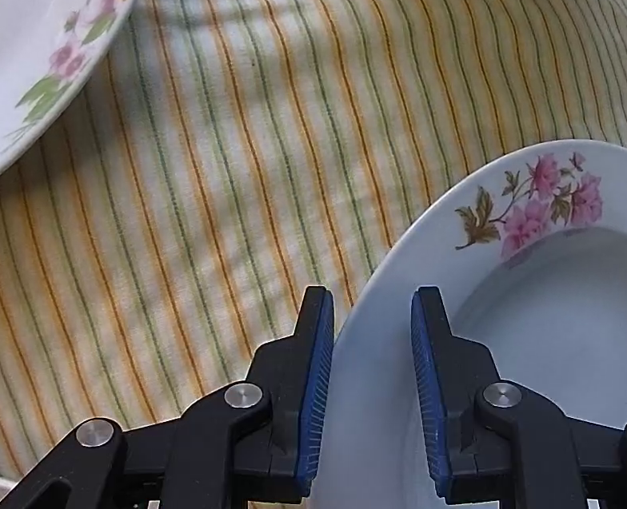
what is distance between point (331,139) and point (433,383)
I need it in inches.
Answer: 4 inches
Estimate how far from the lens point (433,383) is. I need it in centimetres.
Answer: The camera is 9 centimetres from point (433,383).
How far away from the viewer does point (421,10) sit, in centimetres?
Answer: 16 centimetres from the camera.
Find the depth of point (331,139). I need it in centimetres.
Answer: Roughly 16 centimetres from the viewpoint.
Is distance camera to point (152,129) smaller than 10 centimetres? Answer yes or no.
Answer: No
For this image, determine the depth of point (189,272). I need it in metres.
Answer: About 0.15 metres from the camera.
